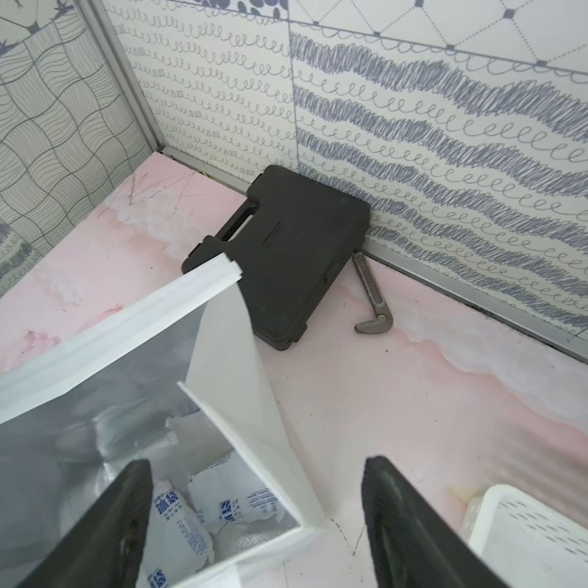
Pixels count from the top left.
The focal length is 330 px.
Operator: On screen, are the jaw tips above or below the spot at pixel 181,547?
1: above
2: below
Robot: 1
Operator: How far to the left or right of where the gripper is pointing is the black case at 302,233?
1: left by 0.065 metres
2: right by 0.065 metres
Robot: 2
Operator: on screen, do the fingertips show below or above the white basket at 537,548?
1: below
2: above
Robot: 2
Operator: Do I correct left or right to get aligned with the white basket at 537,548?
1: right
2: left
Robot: 1
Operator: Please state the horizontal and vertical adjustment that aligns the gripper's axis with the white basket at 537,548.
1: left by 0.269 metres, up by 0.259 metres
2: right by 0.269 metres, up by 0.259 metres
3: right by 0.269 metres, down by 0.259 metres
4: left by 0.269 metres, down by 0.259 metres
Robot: 3
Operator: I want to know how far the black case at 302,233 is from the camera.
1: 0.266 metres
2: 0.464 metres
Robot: 2
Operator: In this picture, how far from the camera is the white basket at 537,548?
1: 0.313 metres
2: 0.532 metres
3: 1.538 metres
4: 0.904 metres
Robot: 1
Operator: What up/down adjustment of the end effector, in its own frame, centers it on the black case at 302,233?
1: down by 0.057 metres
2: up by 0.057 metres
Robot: 1
